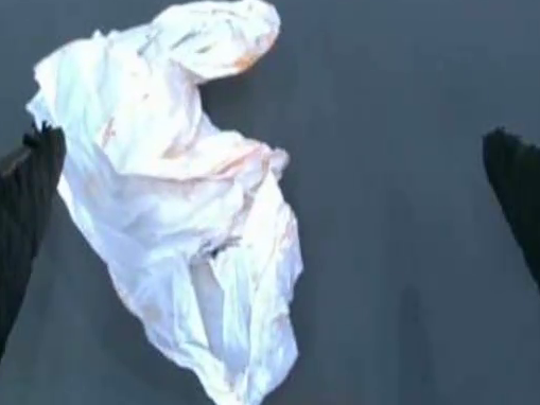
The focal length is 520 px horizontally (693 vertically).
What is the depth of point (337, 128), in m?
0.167
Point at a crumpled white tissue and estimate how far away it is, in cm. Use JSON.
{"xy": [183, 188], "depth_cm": 13.7}
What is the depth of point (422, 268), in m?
0.148
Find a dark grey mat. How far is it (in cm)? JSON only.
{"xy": [468, 30], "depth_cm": 18.7}
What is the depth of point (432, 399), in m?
0.133
